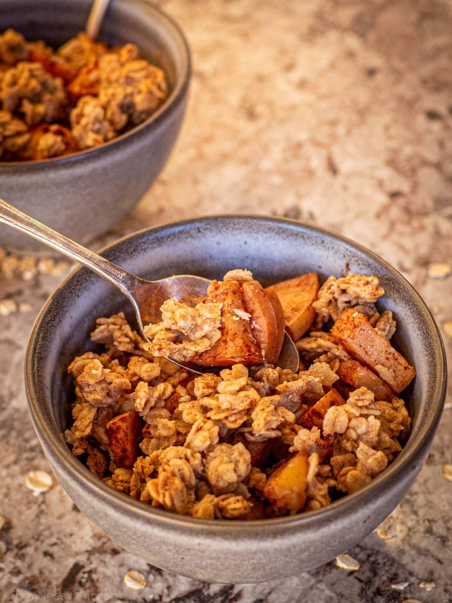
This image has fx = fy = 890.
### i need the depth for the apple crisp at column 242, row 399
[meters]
0.277m

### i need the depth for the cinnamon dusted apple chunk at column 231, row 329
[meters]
0.304m

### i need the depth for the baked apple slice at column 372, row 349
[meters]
0.300m

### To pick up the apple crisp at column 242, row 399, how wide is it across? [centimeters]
11.2cm

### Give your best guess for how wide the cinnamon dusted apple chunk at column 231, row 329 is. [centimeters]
2.9cm

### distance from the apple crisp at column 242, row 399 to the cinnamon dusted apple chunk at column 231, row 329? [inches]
1.3in

